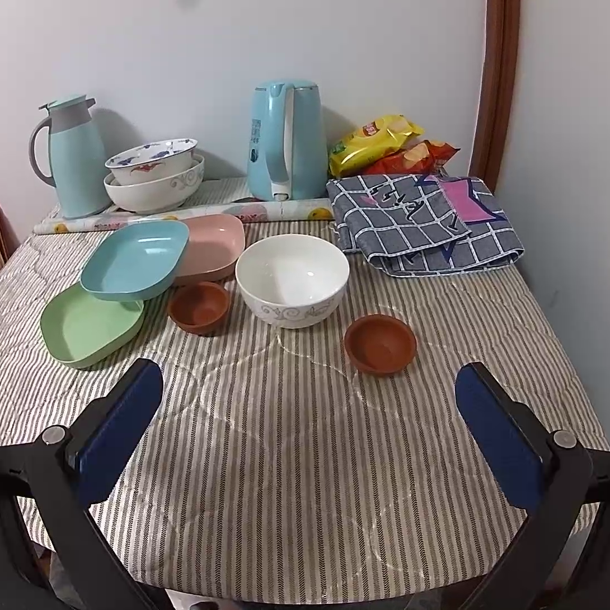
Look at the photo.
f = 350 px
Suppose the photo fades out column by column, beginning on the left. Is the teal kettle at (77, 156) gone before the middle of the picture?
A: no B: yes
B
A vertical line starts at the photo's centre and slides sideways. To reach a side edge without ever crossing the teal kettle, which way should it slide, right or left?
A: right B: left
A
